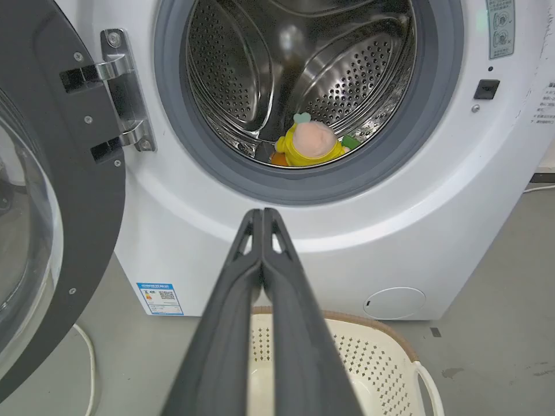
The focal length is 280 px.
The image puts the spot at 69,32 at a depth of 232 mm.
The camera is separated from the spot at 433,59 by 304 mm.
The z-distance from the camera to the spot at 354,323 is 457 mm.
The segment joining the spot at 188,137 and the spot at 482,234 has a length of 450 mm.
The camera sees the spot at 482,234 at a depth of 429 mm.
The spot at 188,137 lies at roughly 359 mm from the camera.
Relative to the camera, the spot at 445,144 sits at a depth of 361 mm.
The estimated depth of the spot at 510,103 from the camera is 320 mm.
